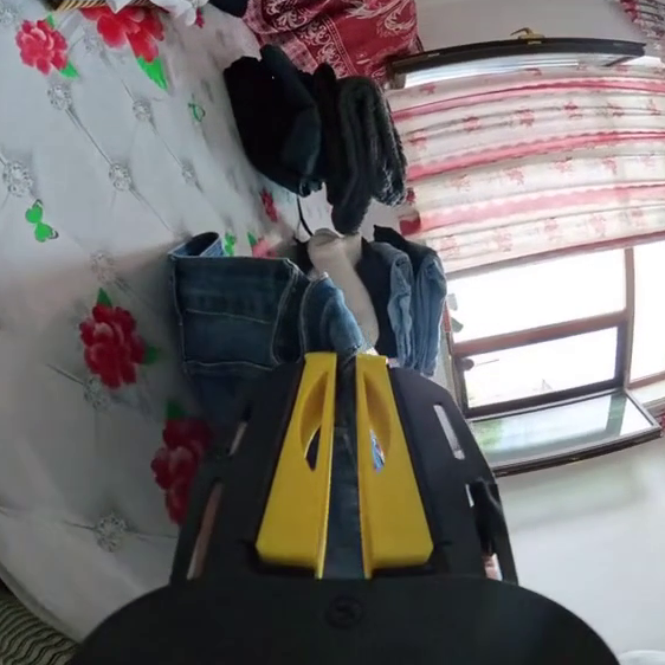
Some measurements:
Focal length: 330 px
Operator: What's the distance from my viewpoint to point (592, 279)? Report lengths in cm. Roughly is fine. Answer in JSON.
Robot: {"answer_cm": 191}
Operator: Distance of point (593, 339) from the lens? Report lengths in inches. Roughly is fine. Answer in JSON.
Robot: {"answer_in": 83}
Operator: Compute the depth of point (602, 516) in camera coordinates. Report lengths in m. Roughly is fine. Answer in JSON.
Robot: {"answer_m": 1.49}
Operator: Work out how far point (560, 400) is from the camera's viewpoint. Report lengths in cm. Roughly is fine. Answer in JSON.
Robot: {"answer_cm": 229}
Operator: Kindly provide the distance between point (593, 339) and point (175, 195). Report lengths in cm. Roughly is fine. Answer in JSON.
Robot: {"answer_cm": 282}
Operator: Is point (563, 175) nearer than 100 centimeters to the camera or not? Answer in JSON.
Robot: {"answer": false}
